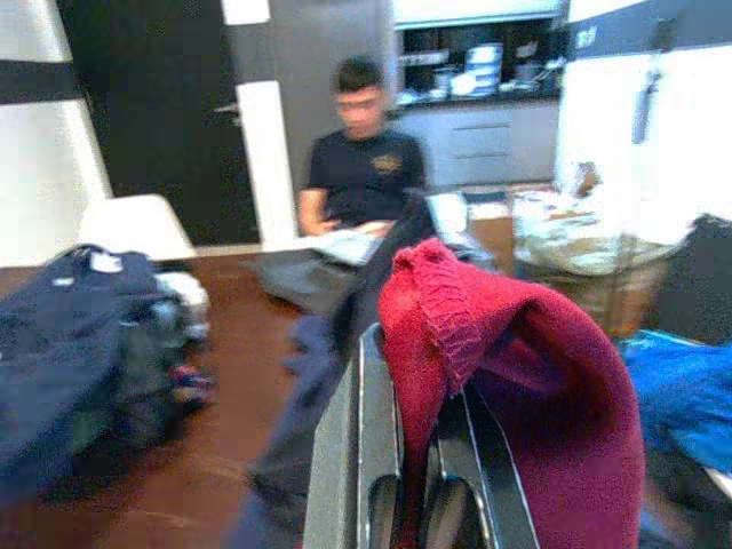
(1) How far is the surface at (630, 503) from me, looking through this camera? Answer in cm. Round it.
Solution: 9
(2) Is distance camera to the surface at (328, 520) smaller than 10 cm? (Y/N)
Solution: Y
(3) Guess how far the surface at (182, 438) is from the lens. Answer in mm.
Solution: 509
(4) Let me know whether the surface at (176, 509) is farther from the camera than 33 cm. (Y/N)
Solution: Y
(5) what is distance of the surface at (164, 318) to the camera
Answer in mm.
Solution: 605
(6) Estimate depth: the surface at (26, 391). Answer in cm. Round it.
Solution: 42
